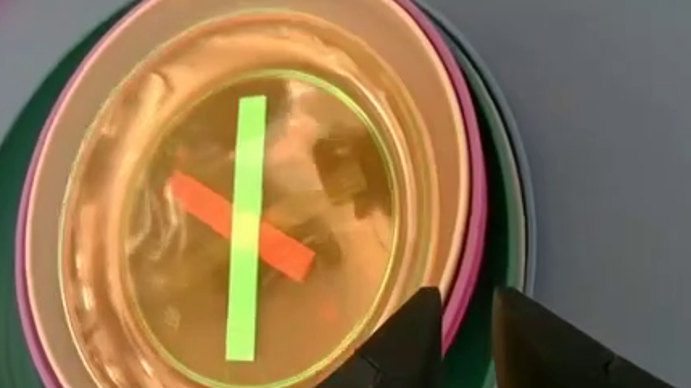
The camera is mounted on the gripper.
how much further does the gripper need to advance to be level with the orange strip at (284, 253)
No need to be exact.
about 8 centimetres
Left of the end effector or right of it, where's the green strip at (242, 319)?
left
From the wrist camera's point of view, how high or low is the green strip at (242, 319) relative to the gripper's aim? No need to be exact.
down 4 centimetres
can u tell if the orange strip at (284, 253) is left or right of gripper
left
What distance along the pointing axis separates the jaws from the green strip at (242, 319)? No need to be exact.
about 7 centimetres
